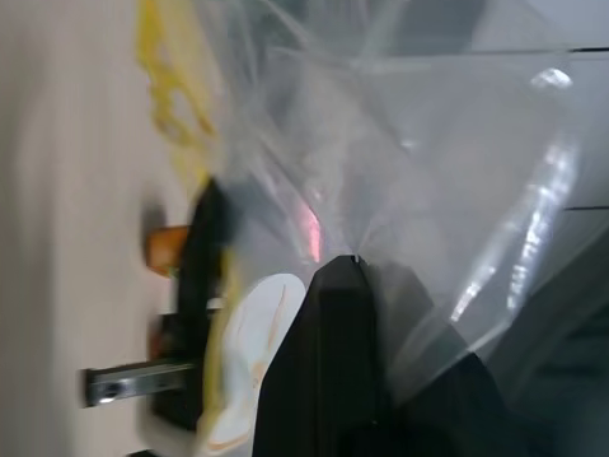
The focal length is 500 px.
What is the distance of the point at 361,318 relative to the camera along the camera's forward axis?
7.1 cm

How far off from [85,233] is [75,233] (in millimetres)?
12

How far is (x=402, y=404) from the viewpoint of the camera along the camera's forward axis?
6.2 centimetres

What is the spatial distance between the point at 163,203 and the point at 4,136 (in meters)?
0.22

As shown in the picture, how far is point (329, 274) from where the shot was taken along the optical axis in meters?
0.08

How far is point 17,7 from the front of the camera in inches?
8.62

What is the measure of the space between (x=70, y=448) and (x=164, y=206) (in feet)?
0.73

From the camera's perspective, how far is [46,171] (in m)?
0.24

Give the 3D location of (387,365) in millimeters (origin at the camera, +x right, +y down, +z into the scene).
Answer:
(11, 18, 66)

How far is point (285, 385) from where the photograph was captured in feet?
0.21

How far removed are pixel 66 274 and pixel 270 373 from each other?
0.21 meters

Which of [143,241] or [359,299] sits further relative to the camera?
[143,241]

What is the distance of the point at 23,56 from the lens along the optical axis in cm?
22.2

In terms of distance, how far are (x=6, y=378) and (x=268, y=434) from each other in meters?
0.18

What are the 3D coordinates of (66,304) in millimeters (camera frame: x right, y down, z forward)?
(-117, 38, 248)

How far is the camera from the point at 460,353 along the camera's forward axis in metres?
0.07

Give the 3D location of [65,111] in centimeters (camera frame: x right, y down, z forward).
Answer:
(-12.2, -6.0, 25.7)

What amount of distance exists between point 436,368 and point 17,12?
0.24 meters

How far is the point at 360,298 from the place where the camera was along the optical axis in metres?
0.07
